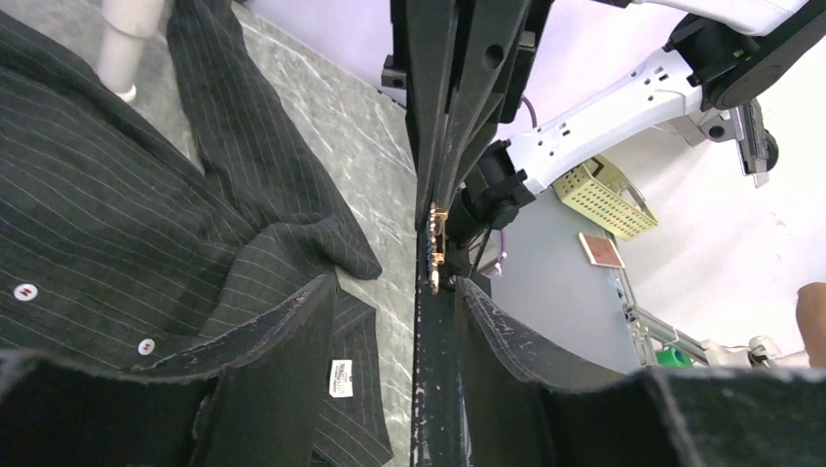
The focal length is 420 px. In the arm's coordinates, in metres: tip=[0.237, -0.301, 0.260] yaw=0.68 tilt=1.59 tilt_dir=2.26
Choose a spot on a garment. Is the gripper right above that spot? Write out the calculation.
Garment: pixel (165, 253)
Where the gripper would land: (216, 439)
Offset right in the picture ≈ -0.082 m
Offset up in the picture ≈ 0.107 m
Picture right, in the arm's axes = (cos(yaw), sin(yaw)) = (cos(0.68), sin(0.68)) = (0.778, 0.629)
Picture up, in the arm's axes = (-sin(yaw), cos(yaw)) = (-0.629, 0.778)
Move = offset right * picture right + offset up * picture up = -0.082 * (0.778, 0.629) + 0.107 * (-0.629, 0.778) = (-0.131, 0.032) m
New position = tip + move = (0.237, -0.301) + (-0.131, 0.032) = (0.106, -0.269) m
Distance to move = sqrt((-0.131)^2 + 0.032^2) = 0.135 m
Lined up (within 0.02 m)? 0.135 >= 0.02, so no
